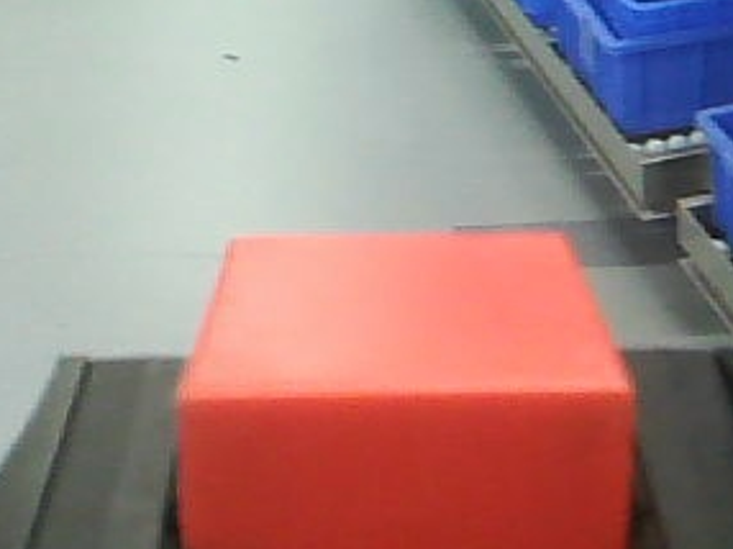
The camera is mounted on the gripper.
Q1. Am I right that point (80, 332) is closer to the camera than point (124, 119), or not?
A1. yes

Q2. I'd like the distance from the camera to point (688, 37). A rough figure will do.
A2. Maybe 6 feet.

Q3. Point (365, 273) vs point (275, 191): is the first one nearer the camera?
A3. yes

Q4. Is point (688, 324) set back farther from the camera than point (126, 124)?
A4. no

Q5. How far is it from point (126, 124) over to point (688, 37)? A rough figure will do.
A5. Looks like 3 feet.

